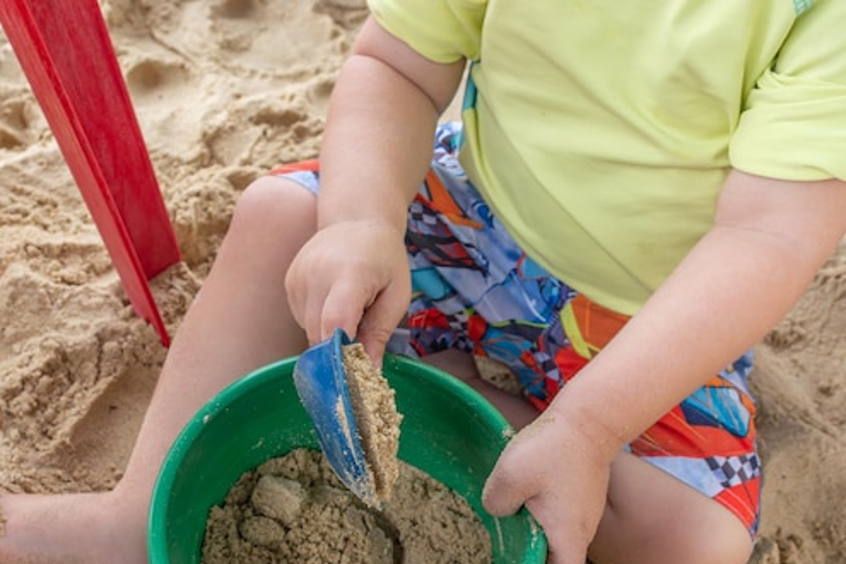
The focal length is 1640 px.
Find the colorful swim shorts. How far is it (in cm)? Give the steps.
Location: (552, 329)
Endpoints: (313, 161), (757, 486)
Size in pixels = √((757 − 313)² + (486 − 161)²) = 550 px
Real size ≈ 30.6 cm
Depth = focal length × real size / size in pixels = 1640 × 30.6 / 550 = 91.2 cm
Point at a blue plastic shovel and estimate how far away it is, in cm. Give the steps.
Location: (334, 412)
Endpoints: (315, 346), (371, 506)
Size in pixels = √((371 − 315)² + (506 − 346)²) = 170 px
Real size ≈ 7.5 cm
Depth = focal length × real size / size in pixels = 1640 × 7.5 / 170 = 72.4 cm
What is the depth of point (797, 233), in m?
0.776
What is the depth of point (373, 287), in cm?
78.4
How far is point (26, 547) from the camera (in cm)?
84.0
